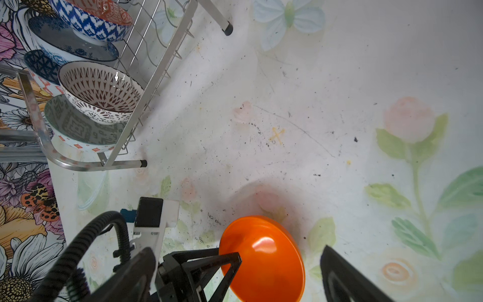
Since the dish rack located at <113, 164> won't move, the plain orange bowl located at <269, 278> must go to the left in the image to meet it.
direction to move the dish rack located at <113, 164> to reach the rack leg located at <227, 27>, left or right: right
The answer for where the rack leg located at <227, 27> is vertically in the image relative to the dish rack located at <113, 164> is up.
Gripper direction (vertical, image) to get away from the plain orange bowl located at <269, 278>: up.
